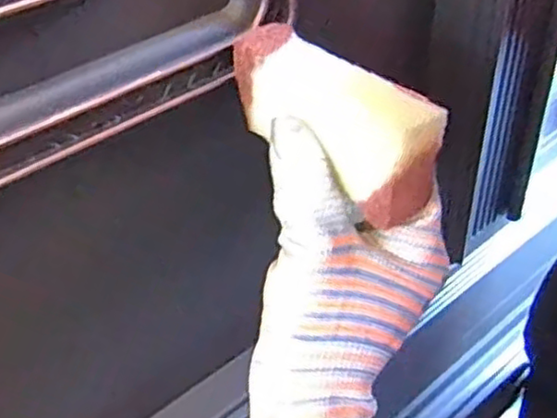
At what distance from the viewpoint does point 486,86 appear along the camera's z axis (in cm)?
38.8

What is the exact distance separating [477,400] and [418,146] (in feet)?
1.408

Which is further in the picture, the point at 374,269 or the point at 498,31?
the point at 498,31

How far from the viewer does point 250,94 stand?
281mm

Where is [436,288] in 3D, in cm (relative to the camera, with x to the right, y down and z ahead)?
(6.1, 3.0, 26.7)

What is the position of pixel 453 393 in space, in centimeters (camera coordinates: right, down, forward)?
(15.0, 15.8, 59.7)

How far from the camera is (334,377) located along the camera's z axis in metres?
0.250

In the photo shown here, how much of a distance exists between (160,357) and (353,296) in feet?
0.562

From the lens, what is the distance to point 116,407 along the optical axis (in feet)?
1.231

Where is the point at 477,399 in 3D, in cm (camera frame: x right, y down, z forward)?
(17.3, 16.5, 60.5)

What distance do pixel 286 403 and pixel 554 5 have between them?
0.942 feet

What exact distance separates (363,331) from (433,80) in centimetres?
19.5

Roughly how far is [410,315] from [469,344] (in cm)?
35.8

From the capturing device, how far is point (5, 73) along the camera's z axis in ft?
0.778

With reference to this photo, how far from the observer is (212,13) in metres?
0.278

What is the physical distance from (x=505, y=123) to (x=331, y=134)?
20.5 cm

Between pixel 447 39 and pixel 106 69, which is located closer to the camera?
pixel 106 69

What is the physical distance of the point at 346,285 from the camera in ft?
0.825

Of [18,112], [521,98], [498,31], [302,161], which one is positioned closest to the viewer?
[18,112]

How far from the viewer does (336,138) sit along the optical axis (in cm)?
26.3

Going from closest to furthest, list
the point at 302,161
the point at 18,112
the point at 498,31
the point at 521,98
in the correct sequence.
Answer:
the point at 18,112, the point at 302,161, the point at 498,31, the point at 521,98

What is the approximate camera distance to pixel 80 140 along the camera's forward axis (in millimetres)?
253
